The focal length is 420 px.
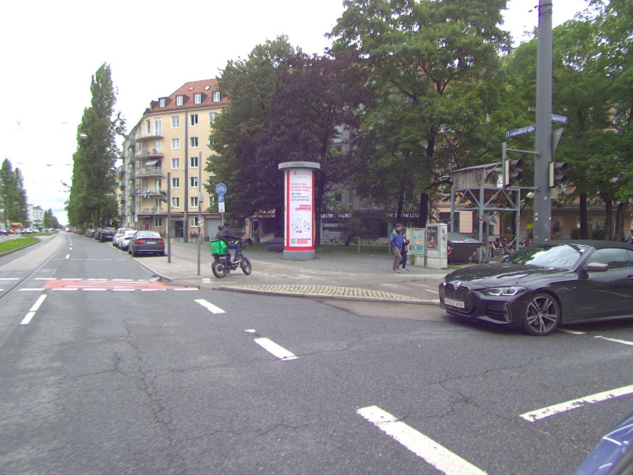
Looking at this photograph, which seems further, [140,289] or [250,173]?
[250,173]

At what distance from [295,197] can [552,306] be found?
13.2 m

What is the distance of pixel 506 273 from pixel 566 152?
21.0 m

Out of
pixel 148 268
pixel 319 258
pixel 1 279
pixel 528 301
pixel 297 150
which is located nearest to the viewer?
pixel 528 301

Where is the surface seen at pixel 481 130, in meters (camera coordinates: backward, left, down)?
(-20.49, -7.81, -4.91)

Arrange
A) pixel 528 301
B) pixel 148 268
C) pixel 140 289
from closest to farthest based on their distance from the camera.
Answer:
pixel 528 301
pixel 140 289
pixel 148 268

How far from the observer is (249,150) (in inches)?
940

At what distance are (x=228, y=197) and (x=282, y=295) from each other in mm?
16059

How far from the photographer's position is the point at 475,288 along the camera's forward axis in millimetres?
6829

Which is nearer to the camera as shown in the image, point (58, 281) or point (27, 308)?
point (27, 308)

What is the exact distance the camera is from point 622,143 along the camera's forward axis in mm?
23547

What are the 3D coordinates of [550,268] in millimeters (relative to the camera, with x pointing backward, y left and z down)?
(-6983, -3710, 471)

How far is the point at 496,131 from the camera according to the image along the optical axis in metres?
20.9

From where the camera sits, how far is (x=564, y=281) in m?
6.64

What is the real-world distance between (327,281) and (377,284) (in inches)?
55.8

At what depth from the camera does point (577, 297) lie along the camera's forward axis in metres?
6.71

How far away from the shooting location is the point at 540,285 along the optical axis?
652 cm

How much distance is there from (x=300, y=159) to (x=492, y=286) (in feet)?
55.6

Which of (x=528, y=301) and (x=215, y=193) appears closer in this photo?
(x=528, y=301)

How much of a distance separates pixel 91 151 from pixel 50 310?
204 ft

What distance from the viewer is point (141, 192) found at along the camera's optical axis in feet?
192

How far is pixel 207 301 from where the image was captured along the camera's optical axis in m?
8.60

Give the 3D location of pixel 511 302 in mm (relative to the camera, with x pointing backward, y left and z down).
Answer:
(-6448, -2869, 930)
